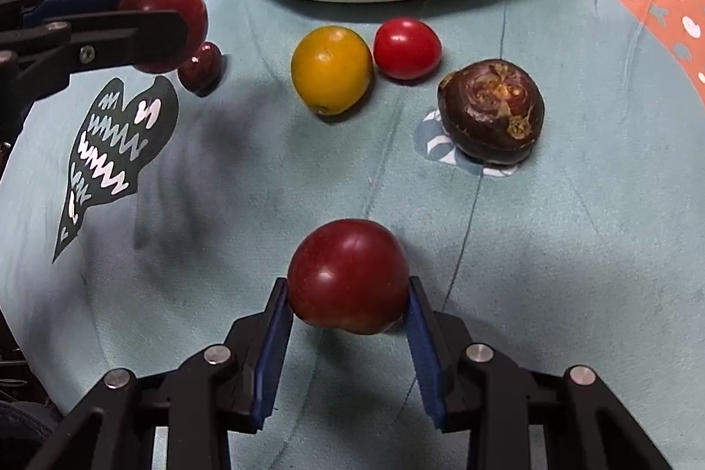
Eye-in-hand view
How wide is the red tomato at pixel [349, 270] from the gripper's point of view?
~3.7 cm.
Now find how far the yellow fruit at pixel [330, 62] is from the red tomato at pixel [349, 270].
~8.9 cm.
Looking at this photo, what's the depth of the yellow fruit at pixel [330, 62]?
~14.1 cm.
